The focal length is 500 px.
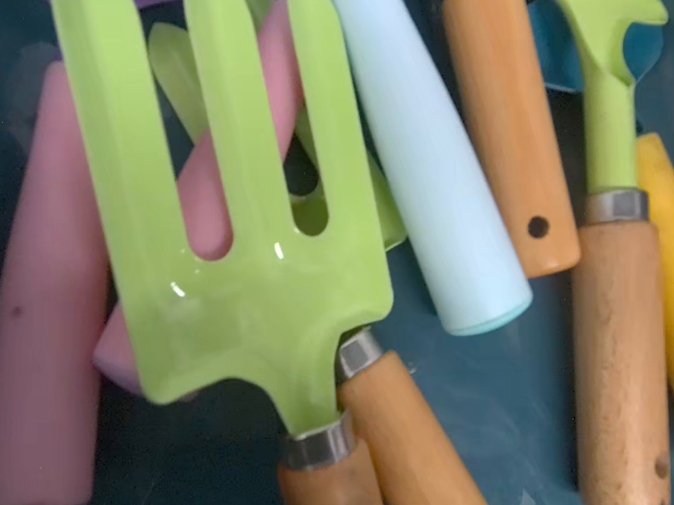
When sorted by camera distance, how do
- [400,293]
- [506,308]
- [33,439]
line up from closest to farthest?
[33,439] → [506,308] → [400,293]

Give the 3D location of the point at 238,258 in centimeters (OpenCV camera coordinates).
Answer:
(-2.1, 0.2, 10.6)

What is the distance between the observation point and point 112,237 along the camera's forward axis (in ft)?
0.326

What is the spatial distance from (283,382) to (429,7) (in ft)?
0.411

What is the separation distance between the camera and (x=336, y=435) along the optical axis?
0.110 metres

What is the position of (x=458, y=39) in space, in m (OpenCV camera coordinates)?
(0.035, -0.058, 0.150)

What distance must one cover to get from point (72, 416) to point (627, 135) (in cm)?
16.1

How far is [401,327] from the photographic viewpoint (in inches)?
5.97

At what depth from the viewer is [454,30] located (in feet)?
0.495

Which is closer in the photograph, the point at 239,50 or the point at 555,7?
the point at 239,50

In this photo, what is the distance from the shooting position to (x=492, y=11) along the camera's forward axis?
5.77 inches

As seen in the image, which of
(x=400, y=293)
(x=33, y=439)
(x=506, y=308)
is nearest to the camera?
(x=33, y=439)

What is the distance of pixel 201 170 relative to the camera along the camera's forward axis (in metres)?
0.113

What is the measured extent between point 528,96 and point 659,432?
94mm

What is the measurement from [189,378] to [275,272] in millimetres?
27

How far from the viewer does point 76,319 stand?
0.363 ft

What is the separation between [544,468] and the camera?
154 mm

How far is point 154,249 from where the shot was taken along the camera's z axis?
0.100 meters

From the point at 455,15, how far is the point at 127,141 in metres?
0.100

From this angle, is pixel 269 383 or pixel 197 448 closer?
pixel 269 383

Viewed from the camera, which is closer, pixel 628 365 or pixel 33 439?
pixel 33 439

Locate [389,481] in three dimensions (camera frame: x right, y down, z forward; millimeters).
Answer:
(13, 53, 122)

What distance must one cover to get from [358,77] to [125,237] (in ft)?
0.239
